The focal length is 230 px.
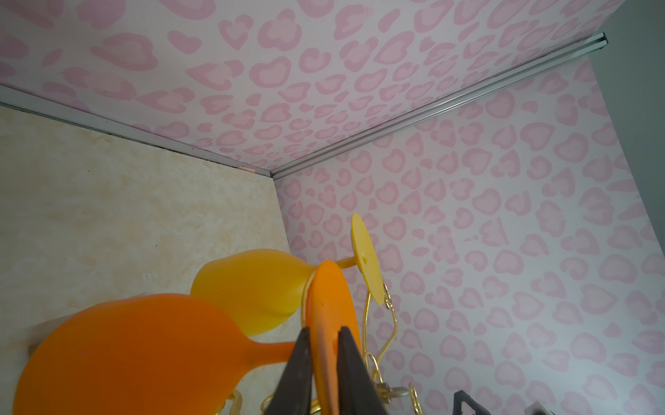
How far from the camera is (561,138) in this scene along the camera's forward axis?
2.026 feet

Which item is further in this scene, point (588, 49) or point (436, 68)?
point (588, 49)

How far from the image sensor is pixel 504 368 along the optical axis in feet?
2.138

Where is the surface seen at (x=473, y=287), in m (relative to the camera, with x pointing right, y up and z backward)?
(0.438, -0.219, -0.680)

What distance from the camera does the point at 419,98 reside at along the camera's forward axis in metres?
0.644

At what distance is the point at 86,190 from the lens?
1.028 feet

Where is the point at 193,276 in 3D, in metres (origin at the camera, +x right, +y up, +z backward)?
(-0.238, -0.118, -0.425)

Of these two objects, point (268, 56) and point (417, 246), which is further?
point (417, 246)

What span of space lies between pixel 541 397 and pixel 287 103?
965mm

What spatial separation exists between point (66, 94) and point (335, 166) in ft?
2.059

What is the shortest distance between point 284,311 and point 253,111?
403 mm

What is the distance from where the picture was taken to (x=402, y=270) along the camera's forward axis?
29.18 inches

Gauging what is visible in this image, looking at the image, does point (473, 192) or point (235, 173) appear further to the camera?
point (473, 192)

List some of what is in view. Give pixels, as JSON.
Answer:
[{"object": "yellow glass", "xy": [251, 286]}, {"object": "orange wine glass", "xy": [125, 351]}]

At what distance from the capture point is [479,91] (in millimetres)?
653

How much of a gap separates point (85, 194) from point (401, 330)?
805 millimetres

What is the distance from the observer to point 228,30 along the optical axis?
306 millimetres

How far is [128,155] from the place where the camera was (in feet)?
1.233
